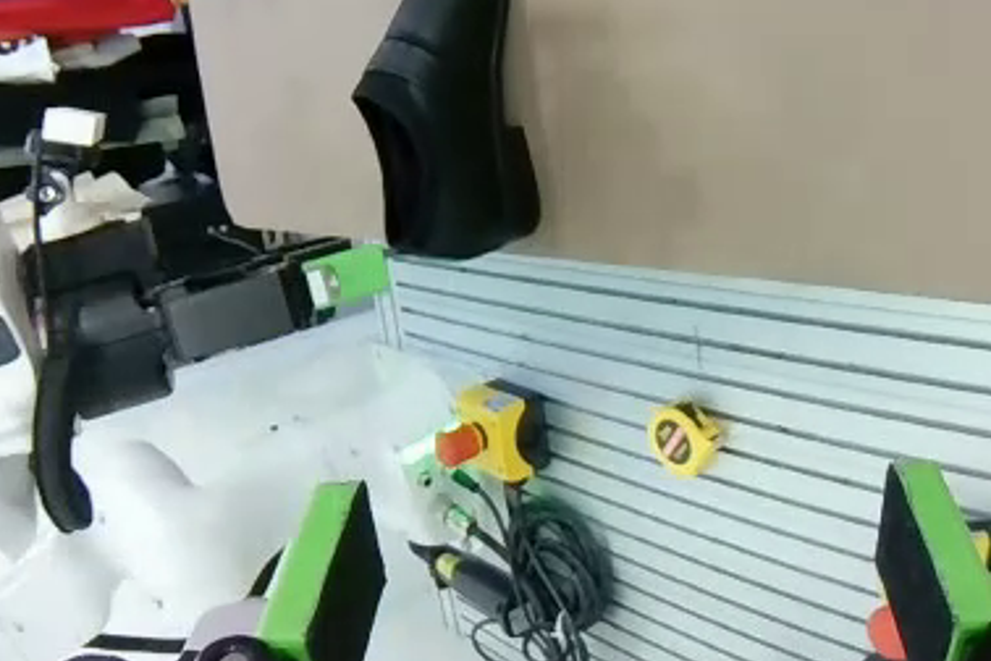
From where the picture was taken, the yellow tape measure is about 75.2 centimetres away.
A gripper closing on the yellow tape measure needs an opening of about 5.9 centimetres.
From the lens, the black shoe at column 460, row 182 is about 57.9 centimetres away.
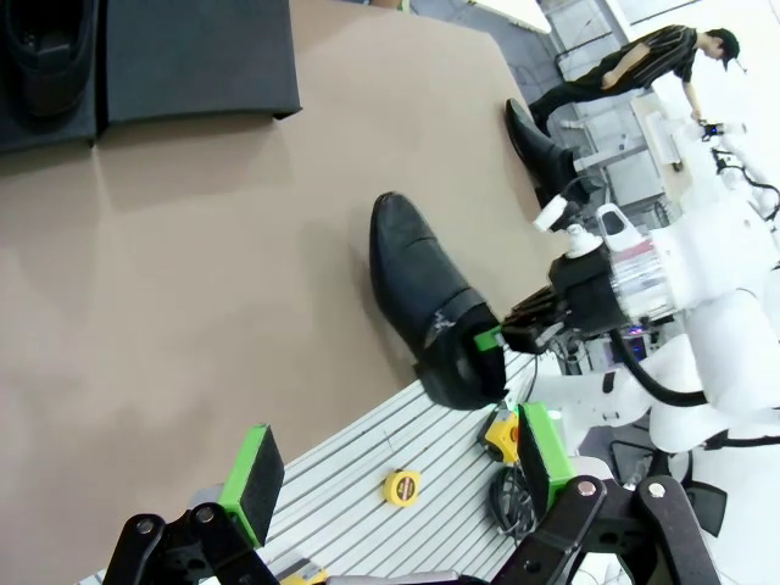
From where the picture was taken, the shoe at column 427, row 299 is about 49.3 centimetres away.
A gripper closing on the shoe at column 427, row 299 needs an opening of about 9.9 centimetres.
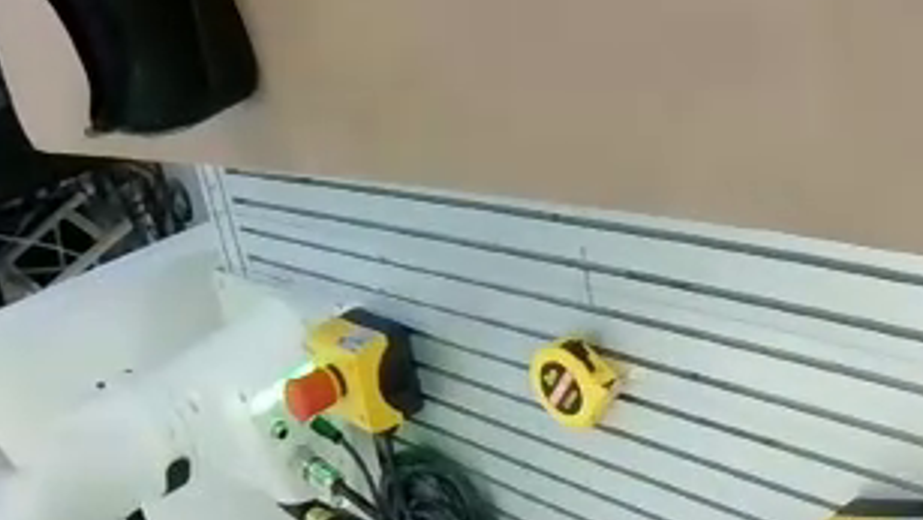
From where the picture was taken, the yellow tape measure is about 71.4 centimetres away.
